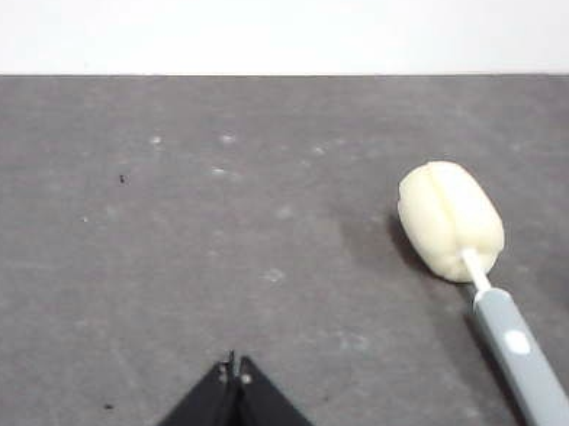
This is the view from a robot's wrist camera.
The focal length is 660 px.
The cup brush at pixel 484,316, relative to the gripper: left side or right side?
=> Measured against the claw, the cup brush at pixel 484,316 lies right.
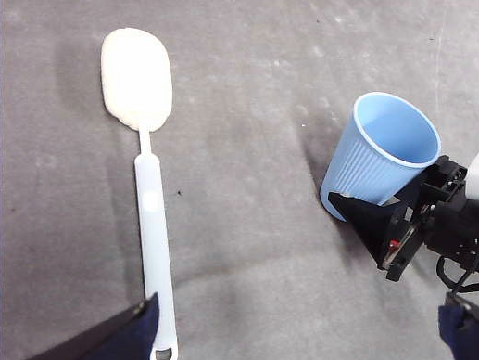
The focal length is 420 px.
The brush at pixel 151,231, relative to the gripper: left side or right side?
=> Measured against the claw, the brush at pixel 151,231 lies left.
